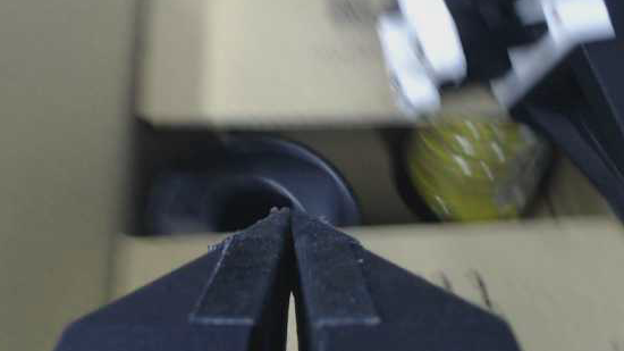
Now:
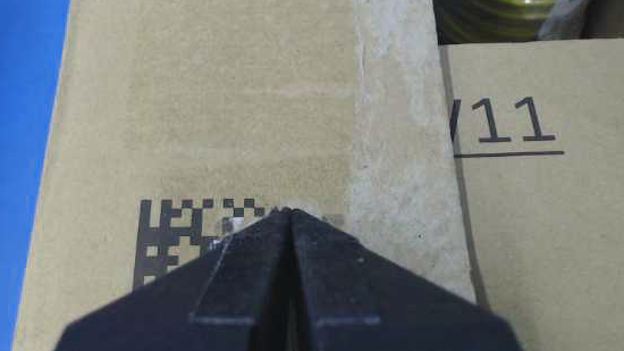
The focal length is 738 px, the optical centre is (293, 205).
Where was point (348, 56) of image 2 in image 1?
hidden
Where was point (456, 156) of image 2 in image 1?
hidden
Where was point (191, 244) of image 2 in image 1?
out of view
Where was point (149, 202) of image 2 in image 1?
out of view
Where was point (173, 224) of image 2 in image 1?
out of view
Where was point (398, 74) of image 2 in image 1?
hidden
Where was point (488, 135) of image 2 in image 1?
hidden
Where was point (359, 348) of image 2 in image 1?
on the gripper
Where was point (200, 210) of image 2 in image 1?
out of view
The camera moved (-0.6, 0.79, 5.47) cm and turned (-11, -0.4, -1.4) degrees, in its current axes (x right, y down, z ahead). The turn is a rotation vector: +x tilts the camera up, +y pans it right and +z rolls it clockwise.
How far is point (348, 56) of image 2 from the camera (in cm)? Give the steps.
In image 1: hidden, so can't triangulate
Estimated depth ≈ 19.1 cm
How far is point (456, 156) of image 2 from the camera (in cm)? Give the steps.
In image 1: hidden, so can't triangulate
Estimated depth ≈ 18.7 cm
